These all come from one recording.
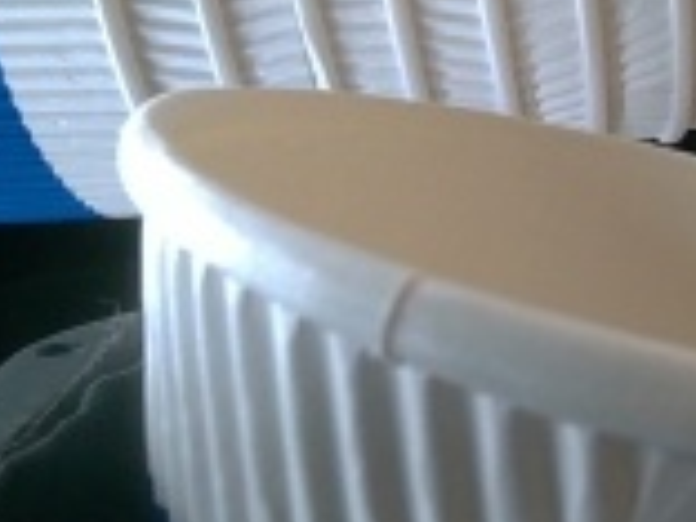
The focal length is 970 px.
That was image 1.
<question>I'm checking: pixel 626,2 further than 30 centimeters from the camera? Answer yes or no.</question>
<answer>No</answer>
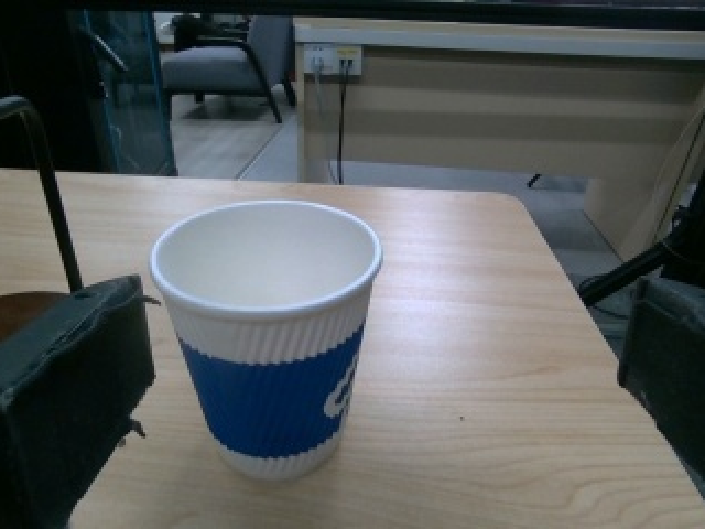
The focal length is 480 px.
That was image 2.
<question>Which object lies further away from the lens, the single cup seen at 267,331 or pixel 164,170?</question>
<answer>Of the single cup seen at 267,331 and pixel 164,170, the camera is farther from pixel 164,170.</answer>
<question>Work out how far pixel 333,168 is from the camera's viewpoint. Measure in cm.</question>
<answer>From where the picture was taken, pixel 333,168 is about 161.3 centimeters away.</answer>
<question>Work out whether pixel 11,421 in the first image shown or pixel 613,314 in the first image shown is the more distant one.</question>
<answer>Comparing pixel 613,314 in the first image shown and pixel 11,421 in the first image shown, the more distant object is pixel 613,314 in the first image shown.</answer>
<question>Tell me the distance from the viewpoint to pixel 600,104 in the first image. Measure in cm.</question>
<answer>The distance from the camera to pixel 600,104 in the first image is 16.7 centimeters.</answer>
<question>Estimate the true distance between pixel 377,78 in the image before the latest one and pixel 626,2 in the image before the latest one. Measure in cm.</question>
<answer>The real-world distance between pixel 377,78 in the image before the latest one and pixel 626,2 in the image before the latest one is approximately 4.3 centimeters.</answer>
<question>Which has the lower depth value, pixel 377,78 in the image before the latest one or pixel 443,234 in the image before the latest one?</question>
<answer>Between pixel 377,78 in the image before the latest one and pixel 443,234 in the image before the latest one, the one closer to the camera is pixel 443,234 in the image before the latest one.</answer>
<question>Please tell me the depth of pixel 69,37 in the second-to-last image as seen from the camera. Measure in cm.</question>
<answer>The depth of pixel 69,37 in the second-to-last image is 17.0 centimeters.</answer>
